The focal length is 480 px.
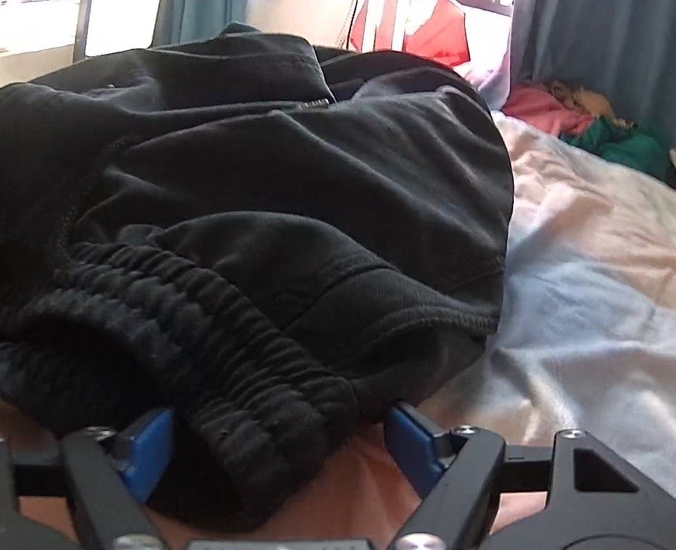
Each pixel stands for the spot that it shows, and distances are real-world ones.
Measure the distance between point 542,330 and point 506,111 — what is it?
1184 mm

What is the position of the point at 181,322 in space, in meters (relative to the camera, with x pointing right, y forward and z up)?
(-0.043, 0.129, -0.013)

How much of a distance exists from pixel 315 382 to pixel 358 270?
44mm

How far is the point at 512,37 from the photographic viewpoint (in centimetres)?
125.5

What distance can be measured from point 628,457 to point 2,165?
13.04 inches

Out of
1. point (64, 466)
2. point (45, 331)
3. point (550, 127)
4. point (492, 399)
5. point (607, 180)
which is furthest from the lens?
point (550, 127)

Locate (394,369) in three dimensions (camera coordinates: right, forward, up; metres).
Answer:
(0.019, 0.153, -0.030)

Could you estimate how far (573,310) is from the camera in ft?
0.969

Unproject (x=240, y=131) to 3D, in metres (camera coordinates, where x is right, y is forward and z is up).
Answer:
(-0.047, 0.228, 0.071)

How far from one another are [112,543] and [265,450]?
0.067 meters

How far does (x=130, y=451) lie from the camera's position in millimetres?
88

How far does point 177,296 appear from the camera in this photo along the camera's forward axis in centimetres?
13.3

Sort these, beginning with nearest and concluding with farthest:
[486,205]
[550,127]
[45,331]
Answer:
[45,331] → [486,205] → [550,127]

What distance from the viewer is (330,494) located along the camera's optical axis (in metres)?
0.153

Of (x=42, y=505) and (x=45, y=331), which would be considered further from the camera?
(x=45, y=331)

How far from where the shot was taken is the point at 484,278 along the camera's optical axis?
24.0 cm

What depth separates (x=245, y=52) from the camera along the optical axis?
327 mm

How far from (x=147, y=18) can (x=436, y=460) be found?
1.609 m

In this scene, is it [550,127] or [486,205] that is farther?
[550,127]

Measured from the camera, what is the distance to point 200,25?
1.633 meters

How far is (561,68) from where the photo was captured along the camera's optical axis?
4.472 ft

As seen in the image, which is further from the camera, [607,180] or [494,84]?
[494,84]
